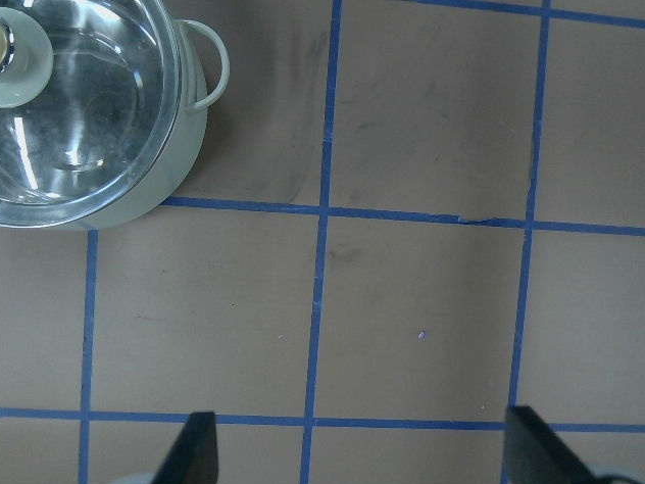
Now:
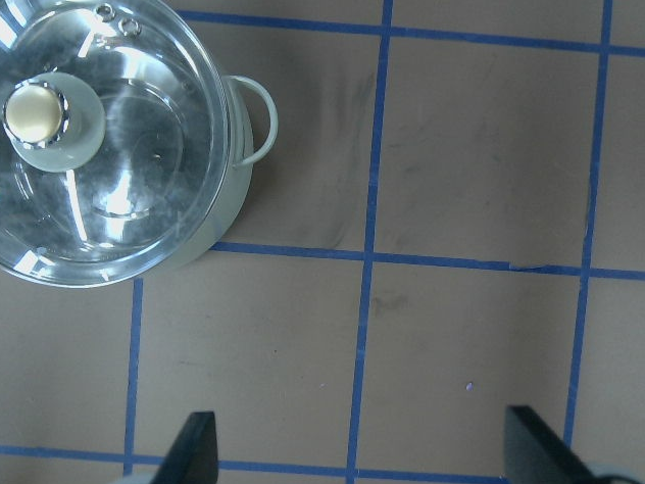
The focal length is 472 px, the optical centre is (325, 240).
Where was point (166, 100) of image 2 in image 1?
[118, 51]
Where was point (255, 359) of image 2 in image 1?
[213, 313]
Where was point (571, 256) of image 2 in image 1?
[515, 210]
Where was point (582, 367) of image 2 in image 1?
[526, 315]
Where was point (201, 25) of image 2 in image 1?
out of view
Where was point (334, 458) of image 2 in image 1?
[292, 408]
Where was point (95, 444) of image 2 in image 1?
[51, 402]
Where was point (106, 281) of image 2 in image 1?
[57, 222]
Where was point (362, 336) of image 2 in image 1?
[318, 289]
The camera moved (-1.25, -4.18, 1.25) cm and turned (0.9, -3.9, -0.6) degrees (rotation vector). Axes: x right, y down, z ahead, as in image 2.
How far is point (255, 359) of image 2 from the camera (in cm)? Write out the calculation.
Same point in image 1: (213, 313)
Lens distortion: small
Corrected for the turn = (213, 313) rotated by (-0.9, 3.9, 0.6) degrees = (245, 319)
Parallax in y = 319 - 359 = -40 px
Pixels from centre = 319 - 240 = 79 px
Depth = (focal length * move down - pixels from centre * move ahead) / parallax = (472 * (-4.18) - 79 * 1.25) / (-40) = (-1972.96 - 98.75) / (-40) = -2071.71 / (-40) = 51.8 cm
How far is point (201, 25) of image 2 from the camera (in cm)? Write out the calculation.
Same point in image 1: out of view, so can't triangulate
Estimated depth: about 49.1 cm
